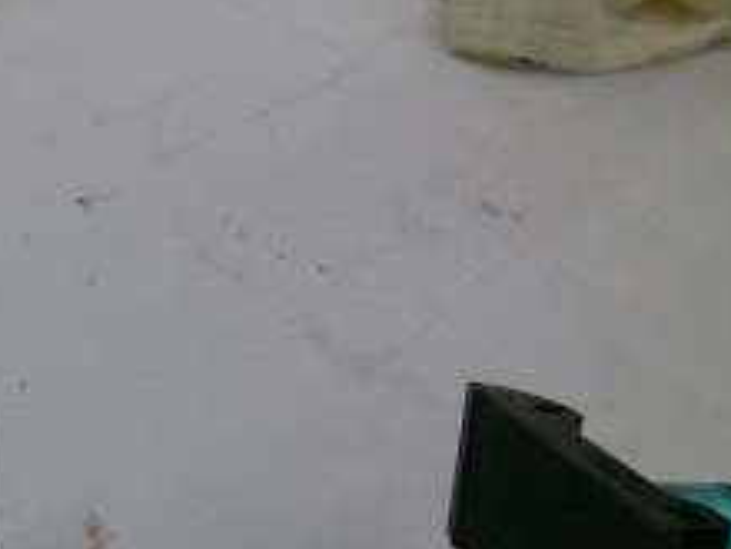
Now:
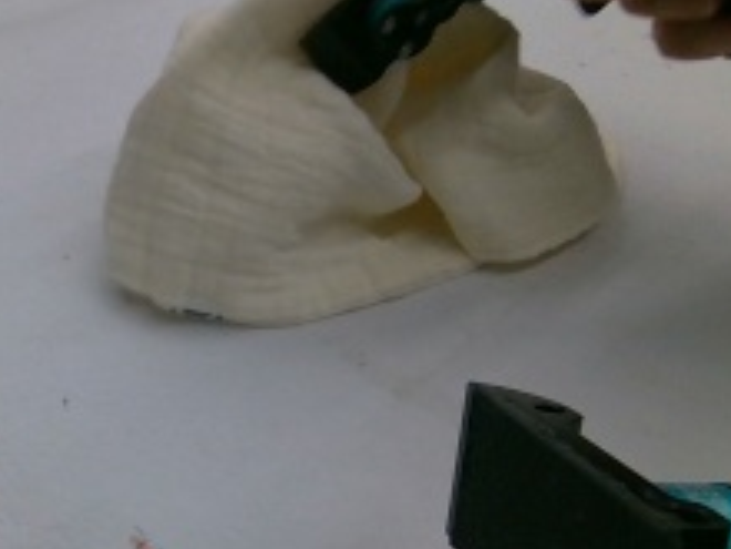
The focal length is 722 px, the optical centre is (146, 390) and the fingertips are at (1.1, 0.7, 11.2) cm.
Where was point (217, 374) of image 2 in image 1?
[177, 356]
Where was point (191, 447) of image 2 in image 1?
[148, 430]
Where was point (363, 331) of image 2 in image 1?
[328, 309]
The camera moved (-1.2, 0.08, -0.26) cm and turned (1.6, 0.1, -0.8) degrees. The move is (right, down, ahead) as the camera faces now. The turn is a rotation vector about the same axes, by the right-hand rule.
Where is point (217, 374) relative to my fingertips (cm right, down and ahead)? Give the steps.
In image 1: (177, 356)
Lens distortion: small
Corrected for the turn = (177, 356) rotated by (-1.6, -0.1, 0.8) degrees = (176, 377)
Shift in x = 176 − 217 = -41 px
Pixels from centre = 176 − 146 = 30 px
Depth = (focal length × move right − pixels from centre × move ahead) / shift = (722 × (-1.2) − 30 × (-0.26)) / (-41) = (-866.4 − (-7.8)) / (-41) = -858.6 / (-41) = 20.9 cm
Right of the camera = (x − centre x) × depth / focal length = (217 − 146) × 20.9 / 722 = 2.1 cm
Down from the camera = (y − centre y) × depth / focal length = (374 − 390) × 20.9 / 722 = -0.5 cm
Offset = (right, down, depth) − fingertips = (2.1, -0.5, 20.9) − (1.1, 0.7, 11.2) = (1.0, -1.2, 9.7) cm
Between the fingers? no
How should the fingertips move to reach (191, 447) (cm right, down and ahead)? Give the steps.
In image 1: (148, 430)
Lens distortion: small
Corrected for the turn = (148, 430) rotated by (-1.6, -0.1, 0.8) degrees = (146, 450)
Shift in x = 146 − 191 = -45 px
Pixels from centre = 146 − 146 = 0 px
Depth = (focal length × move right − pixels from centre × move ahead) / shift = (722 × (-1.2) − 0 × (-0.26)) / (-45) = (-866.4 − 0) / (-45) = -866.4 / (-45) = 19.3 cm
Right of the camera = (x − centre x) × depth / focal length = (191 − 146) × 19.3 / 722 = 1.2 cm
Down from the camera = (y − centre y) × depth / focal length = (447 − 390) × 19.3 / 722 = 1.5 cm
Offset = (right, down, depth) − fingertips = (1.2, 1.5, 19.3) − (1.1, 0.7, 11.2) = (0.1, 0.8, 8.1) cm
Between the fingers? no
